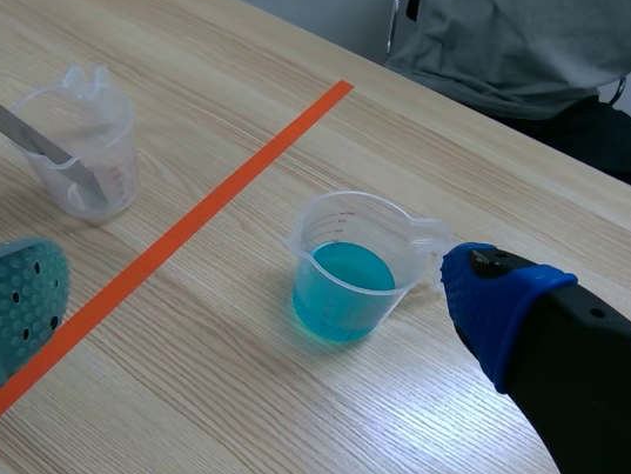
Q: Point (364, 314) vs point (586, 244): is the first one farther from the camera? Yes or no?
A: No
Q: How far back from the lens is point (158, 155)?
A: 45.5 cm
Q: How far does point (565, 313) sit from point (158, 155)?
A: 43.6 cm
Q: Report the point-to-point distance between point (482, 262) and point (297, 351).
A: 27.5 cm
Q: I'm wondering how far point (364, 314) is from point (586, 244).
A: 27.9 cm
